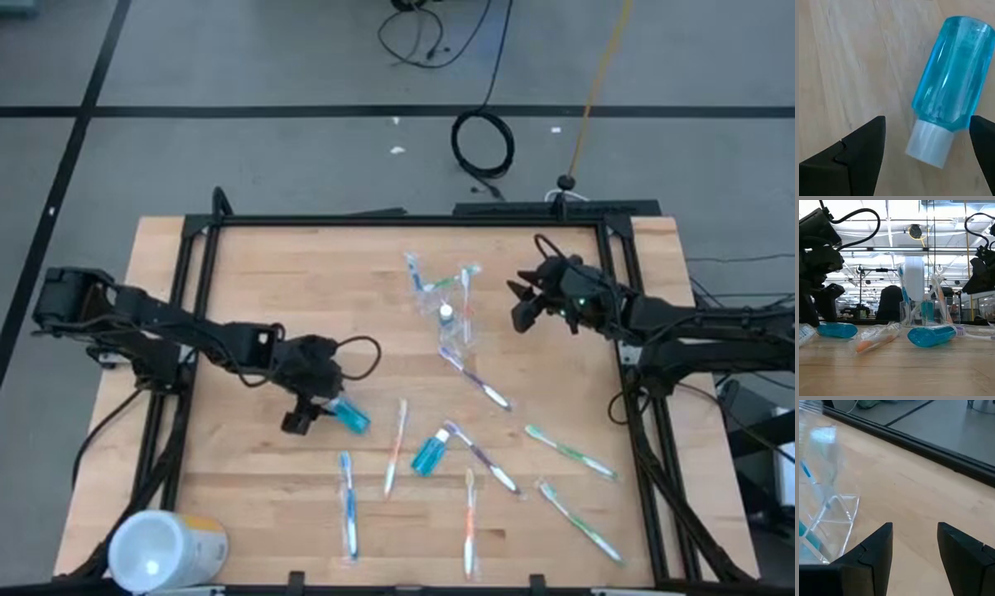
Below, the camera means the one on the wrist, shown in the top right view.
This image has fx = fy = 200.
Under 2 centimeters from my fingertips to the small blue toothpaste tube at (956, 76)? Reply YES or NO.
NO.
